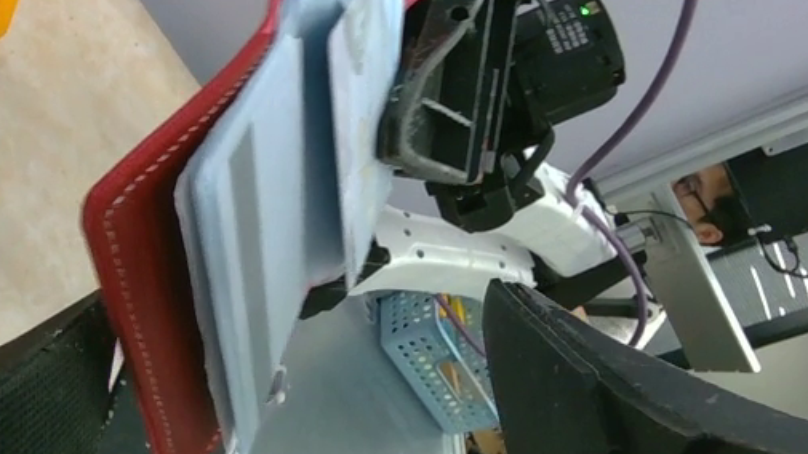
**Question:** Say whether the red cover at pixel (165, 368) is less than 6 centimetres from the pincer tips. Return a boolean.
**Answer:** true

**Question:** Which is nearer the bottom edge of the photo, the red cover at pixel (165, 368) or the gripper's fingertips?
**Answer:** the red cover at pixel (165, 368)

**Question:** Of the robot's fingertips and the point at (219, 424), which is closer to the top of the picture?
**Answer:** the robot's fingertips

